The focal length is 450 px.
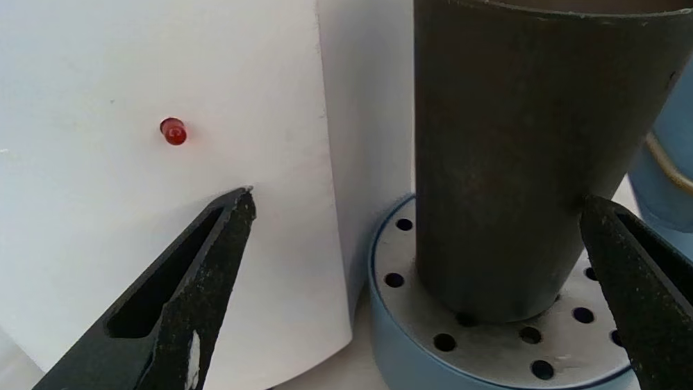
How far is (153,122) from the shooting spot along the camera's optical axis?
13.4 centimetres

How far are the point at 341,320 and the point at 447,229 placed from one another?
70 millimetres

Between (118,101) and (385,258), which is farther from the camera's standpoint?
(385,258)

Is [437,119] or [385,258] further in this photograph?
[385,258]

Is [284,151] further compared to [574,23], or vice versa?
[284,151]

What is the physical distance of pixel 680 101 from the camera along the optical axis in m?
0.642

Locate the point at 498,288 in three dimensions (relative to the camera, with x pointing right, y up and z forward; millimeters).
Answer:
(60, -36, 173)

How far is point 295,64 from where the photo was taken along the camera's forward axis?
0.451 feet

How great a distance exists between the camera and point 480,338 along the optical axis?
7.13 inches

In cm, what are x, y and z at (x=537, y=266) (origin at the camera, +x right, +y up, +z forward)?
(7.1, -2.7, 16.3)

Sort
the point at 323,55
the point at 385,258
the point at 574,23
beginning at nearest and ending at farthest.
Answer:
the point at 574,23
the point at 323,55
the point at 385,258

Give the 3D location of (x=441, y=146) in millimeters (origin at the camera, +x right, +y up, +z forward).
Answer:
(32, 16, 150)

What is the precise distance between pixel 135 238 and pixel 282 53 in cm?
7.6

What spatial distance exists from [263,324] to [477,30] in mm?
133

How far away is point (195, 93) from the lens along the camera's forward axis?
5.22 inches

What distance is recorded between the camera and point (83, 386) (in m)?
0.073

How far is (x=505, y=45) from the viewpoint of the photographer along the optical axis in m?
0.115

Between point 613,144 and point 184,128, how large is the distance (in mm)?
124

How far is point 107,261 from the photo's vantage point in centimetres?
15.3

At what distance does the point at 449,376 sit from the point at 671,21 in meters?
0.136

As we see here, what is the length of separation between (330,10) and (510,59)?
5.6cm

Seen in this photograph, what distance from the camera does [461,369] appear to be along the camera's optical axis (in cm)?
17.0

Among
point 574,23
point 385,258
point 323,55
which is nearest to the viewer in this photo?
point 574,23
